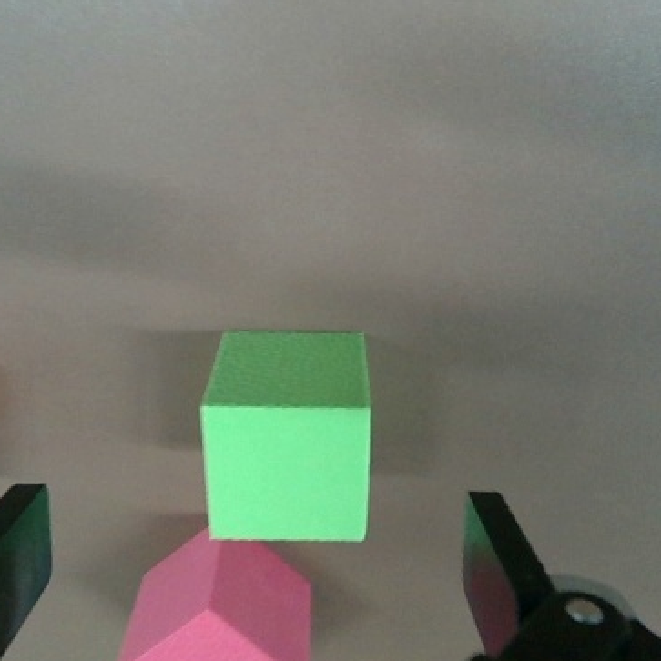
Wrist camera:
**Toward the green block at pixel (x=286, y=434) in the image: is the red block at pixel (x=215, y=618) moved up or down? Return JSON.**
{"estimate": "up"}

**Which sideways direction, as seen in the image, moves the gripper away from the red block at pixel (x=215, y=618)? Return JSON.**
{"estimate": "right"}

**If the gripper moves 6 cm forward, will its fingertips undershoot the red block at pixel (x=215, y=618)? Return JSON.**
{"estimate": true}

